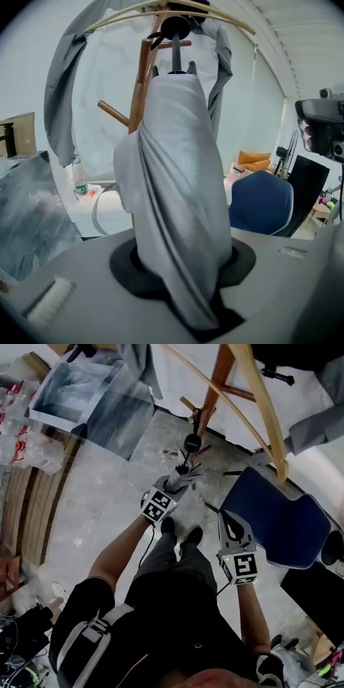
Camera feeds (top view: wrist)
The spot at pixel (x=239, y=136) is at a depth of 111.4 cm.
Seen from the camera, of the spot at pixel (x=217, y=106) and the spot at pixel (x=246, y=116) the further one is the spot at pixel (x=246, y=116).
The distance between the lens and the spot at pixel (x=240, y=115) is 99.0 cm.
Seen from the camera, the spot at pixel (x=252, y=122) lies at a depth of 110.6 cm.
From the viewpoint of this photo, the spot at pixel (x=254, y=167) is 100.2 cm away.
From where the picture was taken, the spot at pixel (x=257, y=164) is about 99.7 cm away.
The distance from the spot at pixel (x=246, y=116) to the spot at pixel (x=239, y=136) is 28.4 cm.
